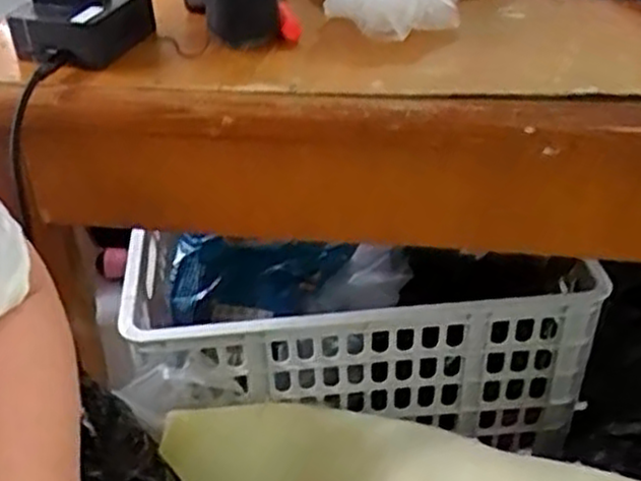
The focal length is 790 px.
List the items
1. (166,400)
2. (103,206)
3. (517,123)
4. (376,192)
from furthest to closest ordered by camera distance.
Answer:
(166,400), (103,206), (376,192), (517,123)

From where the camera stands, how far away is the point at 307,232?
21.27 inches

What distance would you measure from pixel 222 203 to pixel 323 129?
0.319ft

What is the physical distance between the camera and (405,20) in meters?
0.528

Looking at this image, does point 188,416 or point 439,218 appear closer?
point 439,218

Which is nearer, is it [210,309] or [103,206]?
[103,206]

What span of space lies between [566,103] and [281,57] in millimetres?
182

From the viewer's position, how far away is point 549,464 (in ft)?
2.362

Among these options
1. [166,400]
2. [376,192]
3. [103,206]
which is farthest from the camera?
[166,400]

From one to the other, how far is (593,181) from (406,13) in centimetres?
16.4

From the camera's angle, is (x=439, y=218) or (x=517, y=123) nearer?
(x=517, y=123)

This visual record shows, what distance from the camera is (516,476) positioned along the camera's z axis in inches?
28.71

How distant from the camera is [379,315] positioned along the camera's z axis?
764mm

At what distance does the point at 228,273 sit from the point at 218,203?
30.6cm

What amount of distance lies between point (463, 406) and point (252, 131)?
48.7 centimetres

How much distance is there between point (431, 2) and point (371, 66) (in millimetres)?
72

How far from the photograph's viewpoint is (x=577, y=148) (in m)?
0.463

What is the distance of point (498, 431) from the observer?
893 millimetres

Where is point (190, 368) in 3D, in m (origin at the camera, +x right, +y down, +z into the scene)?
(-0.127, 0.125, 0.770)

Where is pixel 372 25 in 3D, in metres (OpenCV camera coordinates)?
(0.035, -0.146, 0.539)

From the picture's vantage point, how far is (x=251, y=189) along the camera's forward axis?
519mm

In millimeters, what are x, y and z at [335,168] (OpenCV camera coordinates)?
(9, -45, 492)

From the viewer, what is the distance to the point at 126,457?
1.843 feet
